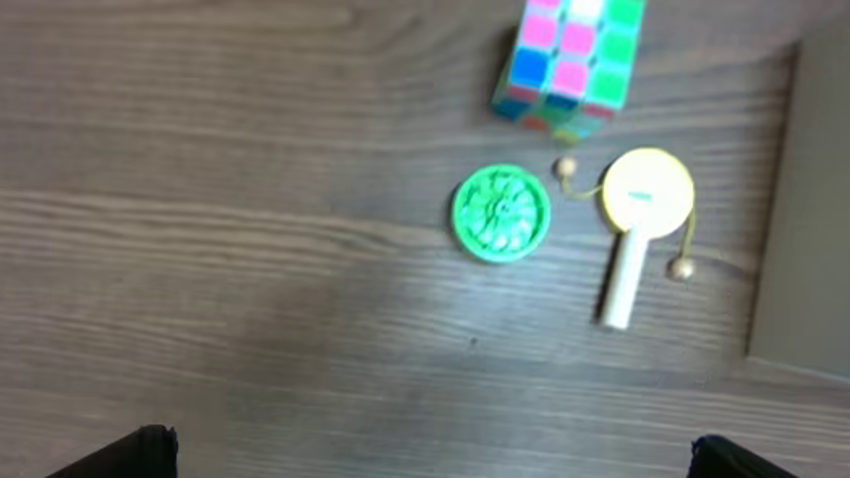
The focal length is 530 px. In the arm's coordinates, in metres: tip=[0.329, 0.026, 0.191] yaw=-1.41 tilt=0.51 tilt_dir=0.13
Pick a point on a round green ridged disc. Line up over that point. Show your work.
Round green ridged disc: pixel (501, 206)
Spot straight below the gripper: (428, 349)
Gap right in the image ≈ 0.037 m
Gap up in the image ≈ 0.077 m
Image right, in the arm's axes = (cos(yaw), sin(yaw)) = (cos(-1.41), sin(-1.41)) = (0.160, -0.987)
Image up, in the arm's axes = (-sin(yaw), cos(yaw)) = (0.987, 0.160)
Move = gap right · image right + gap up · image up = 0.037 · (0.160, -0.987) + 0.077 · (0.987, 0.160) = (0.082, -0.024) m
Goal = tip + move = (0.329, 0.026) + (0.082, -0.024) = (0.411, 0.002) m
Distance to move = √(0.082² + (-0.024)²) = 0.085 m
Already lined up (within 0.02 m)? 0.085 ≥ 0.02, so no
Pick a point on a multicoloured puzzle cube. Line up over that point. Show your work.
Multicoloured puzzle cube: pixel (561, 93)
Spot straight below the gripper: (428, 349)
Gap right in the image ≈ 0.061 m
Gap up in the image ≈ 0.126 m
Image right, in the arm's axes = (cos(yaw), sin(yaw)) = (cos(-1.41), sin(-1.41)) = (0.160, -0.987)
Image up, in the arm's axes = (-sin(yaw), cos(yaw)) = (0.987, 0.160)
Move = gap right · image right + gap up · image up = 0.061 · (0.160, -0.987) + 0.126 · (0.987, 0.160) = (0.134, -0.040) m
Goal = tip + move = (0.329, 0.026) + (0.134, -0.040) = (0.463, -0.014) m
Distance to move = √(0.134² + (-0.040)²) = 0.140 m
Already lined up (within 0.02 m)? 0.140 ≥ 0.02, so no
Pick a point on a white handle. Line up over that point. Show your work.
White handle: pixel (625, 273)
Spot straight below the gripper: (428, 349)
Gap right in the image ≈ 0.107 m
Gap up in the image ≈ 0.043 m
Image right, in the arm's axes = (cos(yaw), sin(yaw)) = (cos(-1.41), sin(-1.41)) = (0.160, -0.987)
Image up, in the arm's axes = (-sin(yaw), cos(yaw)) = (0.987, 0.160)
Move = gap right · image right + gap up · image up = 0.107 · (0.160, -0.987) + 0.043 · (0.987, 0.160) = (0.060, -0.099) m
Goal = tip + move = (0.329, 0.026) + (0.060, -0.099) = (0.389, -0.073) m
Distance to move = √(0.060² + (-0.099)²) = 0.116 m
Already lined up (within 0.02 m)? 0.116 ≥ 0.02, so no
